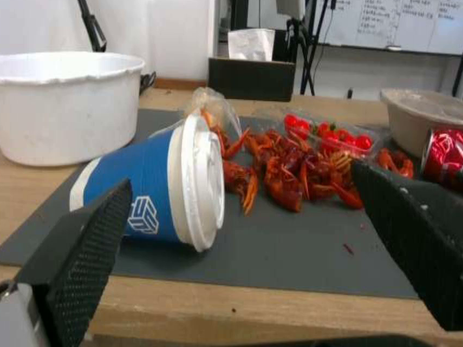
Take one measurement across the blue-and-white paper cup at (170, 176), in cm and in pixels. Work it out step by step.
Real size ~ 12.7 cm
Endpoints: (92, 159), (224, 188)
Apparent size = sqrt((224 - 92)**2 + (188 - 159)**2) = 135 px
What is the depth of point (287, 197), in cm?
29.1
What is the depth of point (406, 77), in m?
2.694
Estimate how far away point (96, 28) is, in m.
0.633
